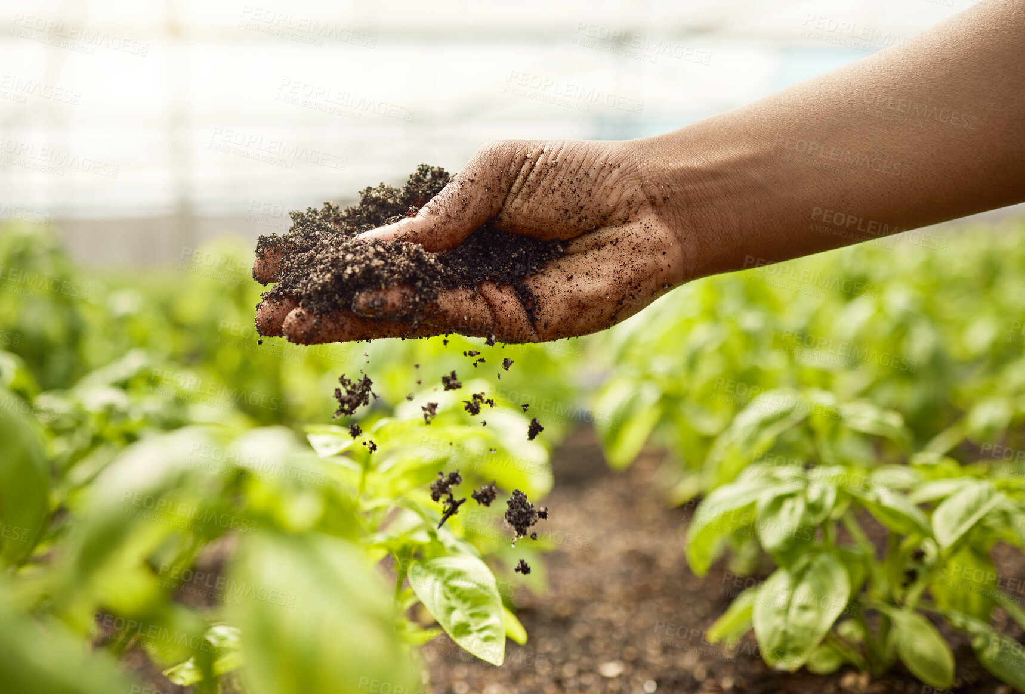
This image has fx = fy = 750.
What distance separates the green leaf at (x=799, y=609) from the camera? I need it in cm. 36.3
How far is pixel (x=460, y=321) located from the green leaf at (x=799, y=609)? I need it in cm. 21.4
Distance of pixel (x=957, y=86) from the lens? I need it in cm. 36.3
Distance of pixel (x=960, y=201) relative to pixel (x=929, y=67)? I need it in cm. 6.8
Estimate how far from the lens pixel (x=929, y=67) is. I need it in cm. 37.1
For this image, determine the depth of pixel (x=960, y=201). I need it in cm. 37.2
From where this photo was taken, how far away is pixel (x=460, y=321)? I need it in cm. 34.5
